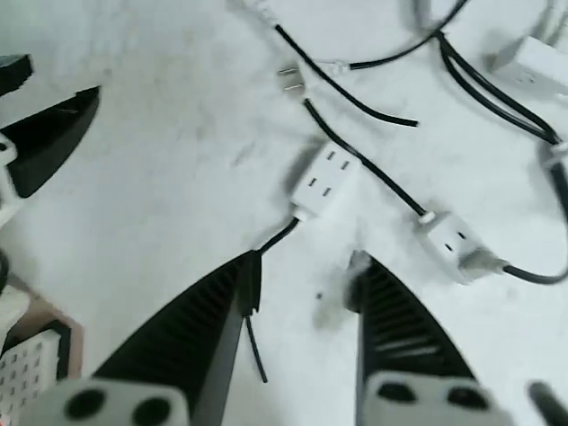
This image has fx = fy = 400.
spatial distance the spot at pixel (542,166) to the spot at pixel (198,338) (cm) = 29
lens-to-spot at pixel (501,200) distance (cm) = 29
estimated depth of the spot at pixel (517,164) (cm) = 29
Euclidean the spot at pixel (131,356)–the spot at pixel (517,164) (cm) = 29
